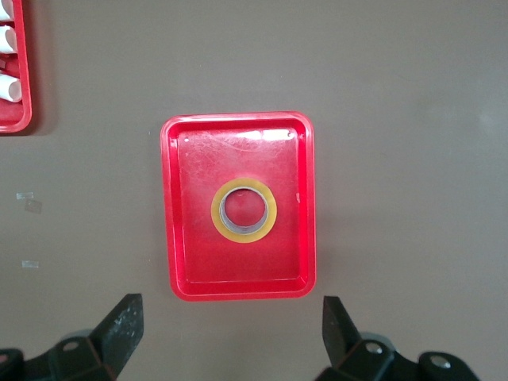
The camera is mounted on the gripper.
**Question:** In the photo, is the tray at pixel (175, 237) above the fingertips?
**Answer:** yes

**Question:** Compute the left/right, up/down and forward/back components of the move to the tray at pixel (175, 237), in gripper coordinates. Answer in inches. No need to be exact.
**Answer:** left 5, down 3, forward 15

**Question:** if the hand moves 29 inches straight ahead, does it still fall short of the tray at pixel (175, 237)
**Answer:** no

